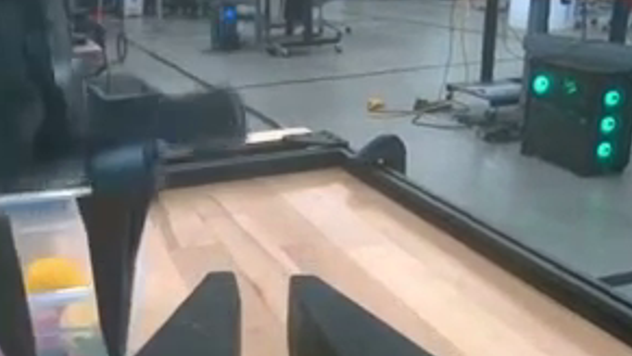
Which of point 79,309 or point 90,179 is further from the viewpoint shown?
point 79,309

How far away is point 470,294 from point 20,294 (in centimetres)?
35.4

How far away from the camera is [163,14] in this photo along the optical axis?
476.6 cm

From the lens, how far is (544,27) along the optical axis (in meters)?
3.801

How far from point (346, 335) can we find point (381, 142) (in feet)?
2.399

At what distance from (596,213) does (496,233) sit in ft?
8.831

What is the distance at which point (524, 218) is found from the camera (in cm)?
305.9

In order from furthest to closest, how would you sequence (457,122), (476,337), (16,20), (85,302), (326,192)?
(457,122) → (326,192) → (476,337) → (85,302) → (16,20)

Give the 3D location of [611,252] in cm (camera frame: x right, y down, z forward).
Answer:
(104.0, 27.3, 274.3)

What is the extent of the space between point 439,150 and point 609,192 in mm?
892

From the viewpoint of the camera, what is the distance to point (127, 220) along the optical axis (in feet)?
0.898

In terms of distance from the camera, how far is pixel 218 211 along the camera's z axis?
0.695 m

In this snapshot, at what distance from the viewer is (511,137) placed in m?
3.963

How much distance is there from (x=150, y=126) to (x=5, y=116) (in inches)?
2.29

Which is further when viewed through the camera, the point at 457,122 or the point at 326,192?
the point at 457,122

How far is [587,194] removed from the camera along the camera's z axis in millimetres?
3322

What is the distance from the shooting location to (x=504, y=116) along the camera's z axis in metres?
3.978

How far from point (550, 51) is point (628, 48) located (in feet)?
1.098

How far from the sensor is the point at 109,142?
0.264 meters

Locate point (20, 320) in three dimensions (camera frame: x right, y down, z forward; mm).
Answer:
(-123, 59, 277)

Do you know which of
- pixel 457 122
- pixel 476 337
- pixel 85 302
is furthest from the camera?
pixel 457 122

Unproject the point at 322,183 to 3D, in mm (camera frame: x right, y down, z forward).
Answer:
(4, 6, 788)

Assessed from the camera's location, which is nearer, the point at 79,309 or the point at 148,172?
the point at 148,172
